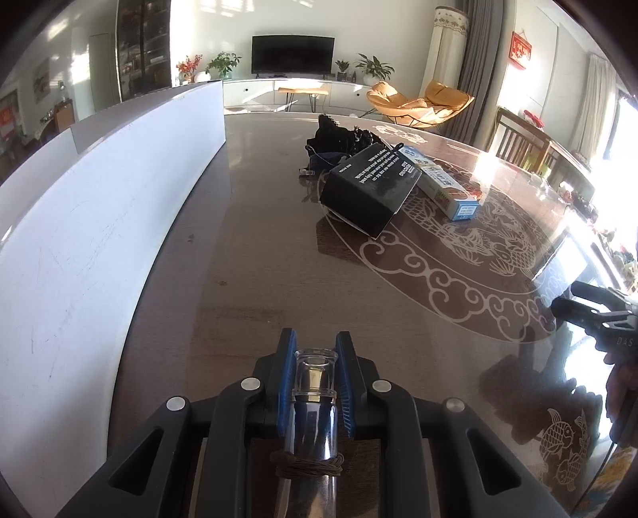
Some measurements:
Query: What's the camera's distance to the spot at (466, 211)?
Result: The depth is 22.4cm.
Query: Distance, the spot at (442, 152) to the spot at (377, 353)?
Result: 44.5cm
Query: I'm trying to figure out if the spot at (442, 152) or the spot at (421, 352) is closer to the camera. Which?
Result: The spot at (421, 352), by the look of it.
Query: What's the distance to the spot at (503, 332) from the camera position?
Result: 14.5cm.
Query: From where this photo was taken, how far away is the spot at (371, 260)?
Result: About 17.9cm from the camera.
